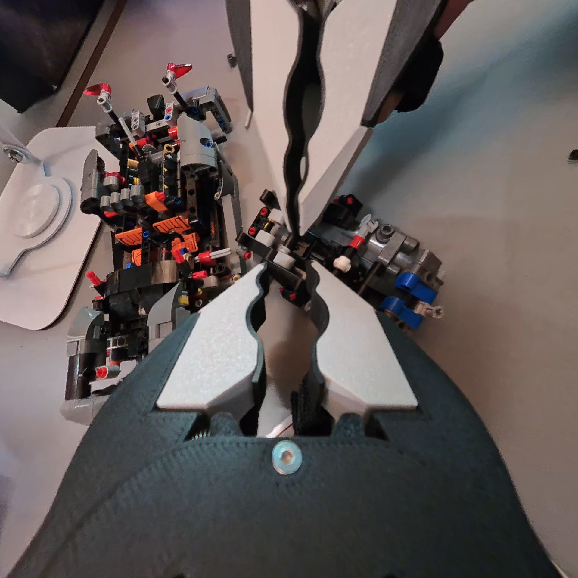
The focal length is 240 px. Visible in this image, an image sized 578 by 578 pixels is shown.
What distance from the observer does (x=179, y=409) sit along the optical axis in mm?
62

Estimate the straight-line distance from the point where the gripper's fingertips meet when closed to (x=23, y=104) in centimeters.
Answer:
45.5

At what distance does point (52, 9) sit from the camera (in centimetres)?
30.4

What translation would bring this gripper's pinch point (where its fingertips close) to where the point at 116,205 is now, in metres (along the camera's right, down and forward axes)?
(-0.114, -0.040, 0.009)

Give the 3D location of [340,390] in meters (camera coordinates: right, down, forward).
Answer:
(0.014, 0.028, 0.066)

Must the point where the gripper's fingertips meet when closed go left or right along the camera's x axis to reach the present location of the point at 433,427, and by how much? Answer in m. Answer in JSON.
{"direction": "right", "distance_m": 0.034}

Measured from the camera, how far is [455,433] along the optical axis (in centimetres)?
5.7

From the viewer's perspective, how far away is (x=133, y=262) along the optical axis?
19.3 cm

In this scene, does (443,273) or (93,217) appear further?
(93,217)

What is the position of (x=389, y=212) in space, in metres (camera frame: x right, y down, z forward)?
(0.072, -0.054, 0.172)

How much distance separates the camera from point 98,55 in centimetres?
32.0

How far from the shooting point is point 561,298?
0.444 ft

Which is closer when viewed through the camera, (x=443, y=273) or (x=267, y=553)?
(x=267, y=553)

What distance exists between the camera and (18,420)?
0.663 feet

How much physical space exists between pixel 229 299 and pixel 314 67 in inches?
4.56

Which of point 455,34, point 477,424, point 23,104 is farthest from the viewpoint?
point 23,104

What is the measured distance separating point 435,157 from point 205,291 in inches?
7.57

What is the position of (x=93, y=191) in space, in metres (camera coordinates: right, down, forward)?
(-0.147, -0.074, 0.183)

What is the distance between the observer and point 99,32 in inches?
13.17

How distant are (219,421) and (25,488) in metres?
0.253

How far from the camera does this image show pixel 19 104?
32.2cm

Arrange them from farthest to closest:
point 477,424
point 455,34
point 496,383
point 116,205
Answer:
point 455,34 → point 116,205 → point 496,383 → point 477,424

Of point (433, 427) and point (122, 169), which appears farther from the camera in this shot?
point (122, 169)

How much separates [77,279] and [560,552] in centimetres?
36.7

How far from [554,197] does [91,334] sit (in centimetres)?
29.2

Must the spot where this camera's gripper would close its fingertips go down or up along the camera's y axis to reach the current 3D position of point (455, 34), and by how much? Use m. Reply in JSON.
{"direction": "up", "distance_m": 0.190}
